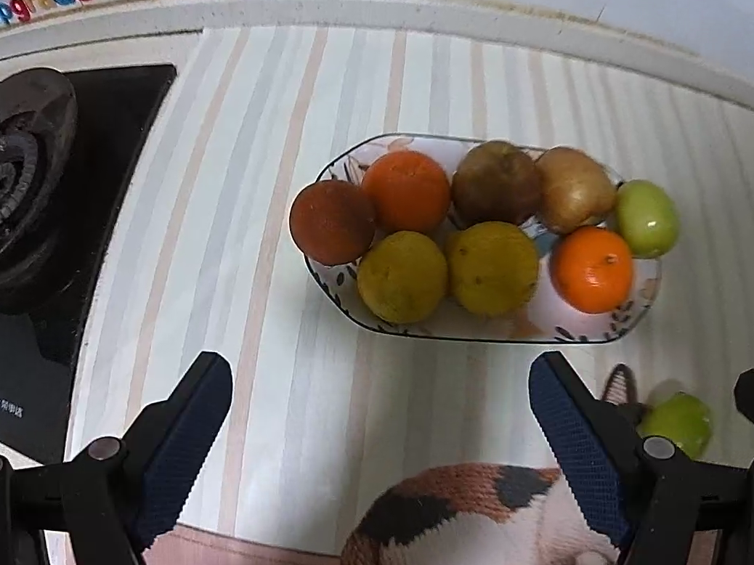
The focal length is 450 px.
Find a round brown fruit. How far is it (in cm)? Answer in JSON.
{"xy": [332, 214], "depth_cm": 26.9}
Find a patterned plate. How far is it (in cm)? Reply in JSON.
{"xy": [546, 319], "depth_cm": 30.2}
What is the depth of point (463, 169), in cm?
30.0
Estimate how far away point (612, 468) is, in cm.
6.5
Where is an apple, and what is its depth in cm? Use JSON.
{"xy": [647, 214], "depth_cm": 27.9}
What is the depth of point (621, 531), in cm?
5.7
